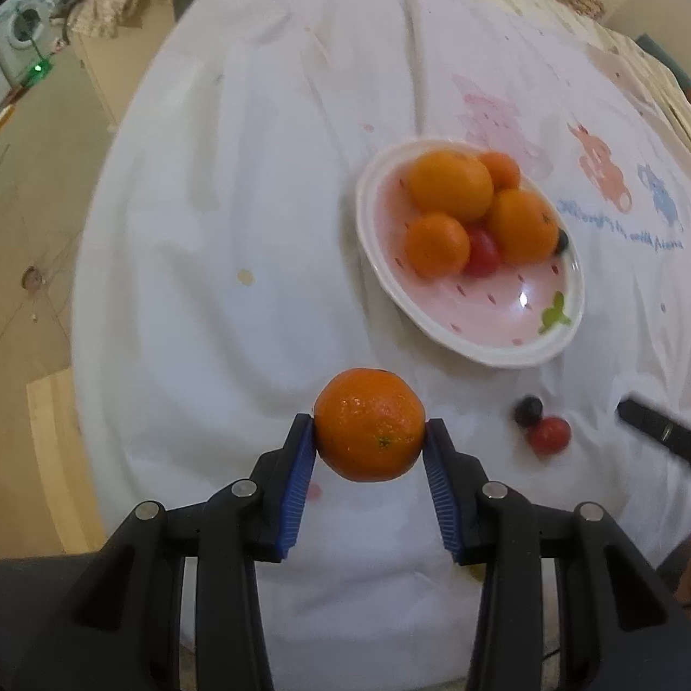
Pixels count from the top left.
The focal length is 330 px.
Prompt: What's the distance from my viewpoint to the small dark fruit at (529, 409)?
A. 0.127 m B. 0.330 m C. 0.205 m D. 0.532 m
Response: C

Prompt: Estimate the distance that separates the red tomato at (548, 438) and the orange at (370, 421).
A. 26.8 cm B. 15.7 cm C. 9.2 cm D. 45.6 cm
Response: B

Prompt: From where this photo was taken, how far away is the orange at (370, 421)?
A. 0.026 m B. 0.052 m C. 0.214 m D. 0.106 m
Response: D

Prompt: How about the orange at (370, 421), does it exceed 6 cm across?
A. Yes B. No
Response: B

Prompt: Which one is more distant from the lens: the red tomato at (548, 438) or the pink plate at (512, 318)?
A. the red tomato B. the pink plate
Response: B

